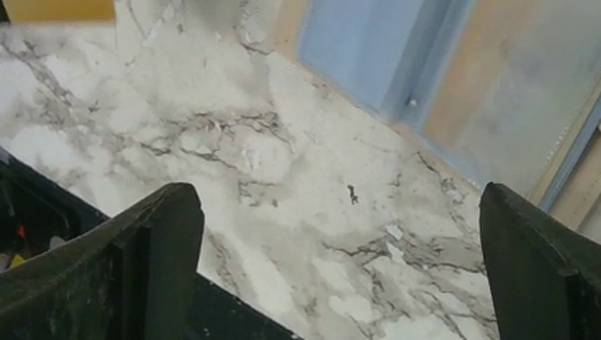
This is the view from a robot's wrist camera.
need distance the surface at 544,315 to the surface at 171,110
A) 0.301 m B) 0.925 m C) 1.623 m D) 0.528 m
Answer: A
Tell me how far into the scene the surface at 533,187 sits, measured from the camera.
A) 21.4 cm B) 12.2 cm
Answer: A
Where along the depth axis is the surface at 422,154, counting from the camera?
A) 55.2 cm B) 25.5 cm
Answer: B
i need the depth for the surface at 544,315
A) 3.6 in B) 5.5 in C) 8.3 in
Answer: A
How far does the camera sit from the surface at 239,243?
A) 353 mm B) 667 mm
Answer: A
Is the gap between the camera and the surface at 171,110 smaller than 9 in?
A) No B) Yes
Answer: A
